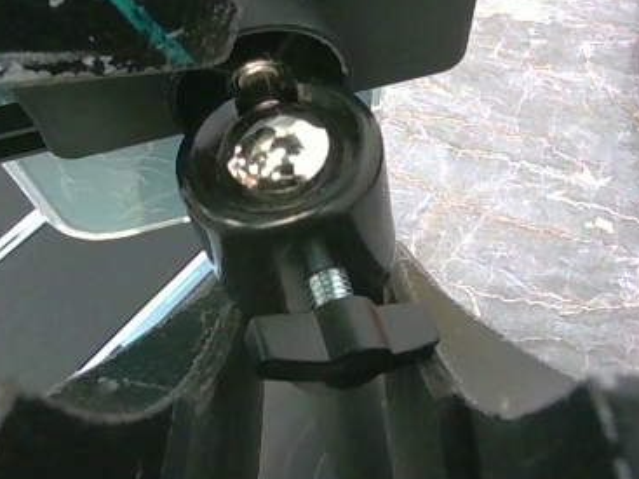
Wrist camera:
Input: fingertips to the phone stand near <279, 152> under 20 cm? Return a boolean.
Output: True
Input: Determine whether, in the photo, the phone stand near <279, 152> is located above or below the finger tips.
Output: Above
